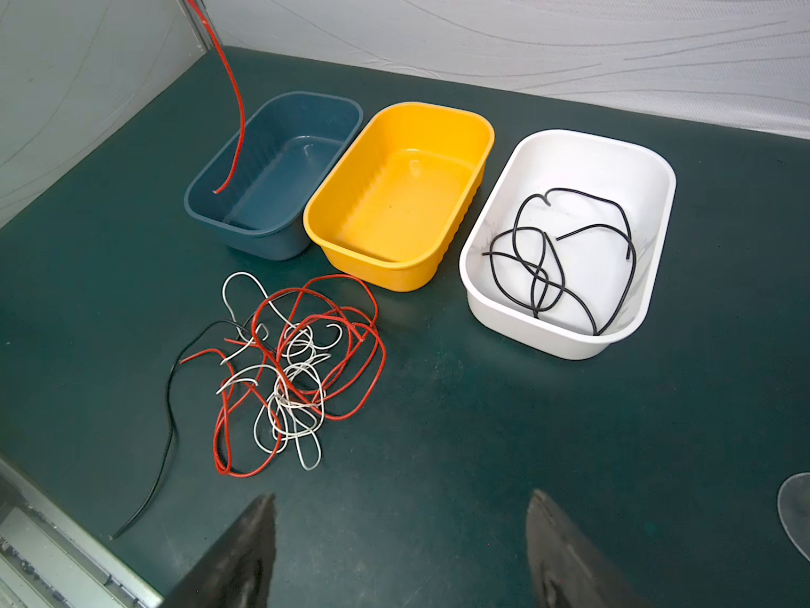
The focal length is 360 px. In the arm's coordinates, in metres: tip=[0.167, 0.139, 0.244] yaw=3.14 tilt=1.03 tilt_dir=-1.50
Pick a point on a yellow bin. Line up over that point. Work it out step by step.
Yellow bin: pixel (384, 212)
Where the gripper would land: (432, 536)
Offset right in the image ≈ -0.043 m
Offset up in the image ≈ 0.345 m
Image right, in the arm's axes = (cos(yaw), sin(yaw)) = (cos(3.14), sin(3.14)) = (-1.000, 0.002)
Image up, in the arm's axes = (-sin(yaw), cos(yaw)) = (-0.002, -1.000)
Move = offset right × image right + offset up × image up = -0.043 × (-1.000, 0.002) + 0.345 × (-0.002, -1.000) = (0.042, -0.345) m
Goal = tip + move = (0.167, 0.139) + (0.042, -0.345) = (0.209, -0.206) m
Length of the move = √(0.042² + (-0.345)²) = 0.348 m
Already lined up (within 0.02 m)? 0.348 ≥ 0.02, so no
